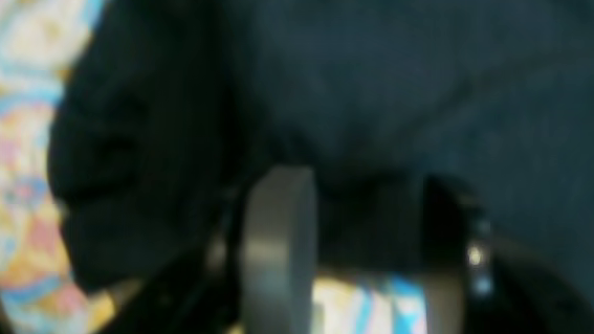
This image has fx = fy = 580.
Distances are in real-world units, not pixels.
straight-line distance pixel (38, 159) to pixel (447, 98) ... 160mm
depth excess of pixel (116, 17) over pixel (447, 98) ... 43mm
pixel (251, 73) camera range ... 219mm
Euclidean distance pixel (316, 48) to pixel (251, 73) ... 26mm
